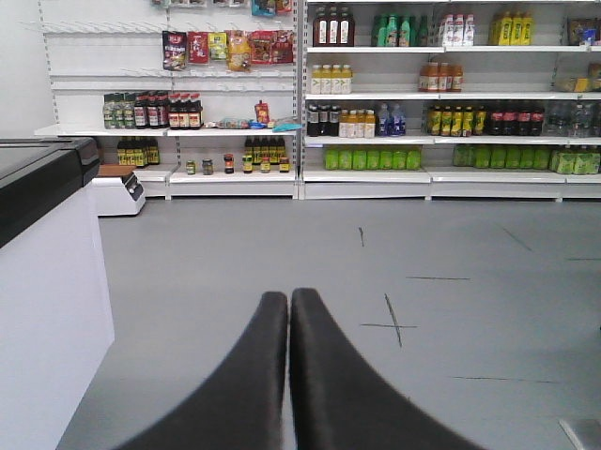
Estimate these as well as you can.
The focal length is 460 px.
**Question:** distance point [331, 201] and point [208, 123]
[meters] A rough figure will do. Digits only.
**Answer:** 1.1

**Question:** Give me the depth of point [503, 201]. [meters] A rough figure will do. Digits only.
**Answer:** 3.3

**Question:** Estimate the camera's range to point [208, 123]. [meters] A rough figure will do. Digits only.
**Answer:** 3.4

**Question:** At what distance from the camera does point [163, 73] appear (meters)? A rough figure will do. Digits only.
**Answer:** 3.4

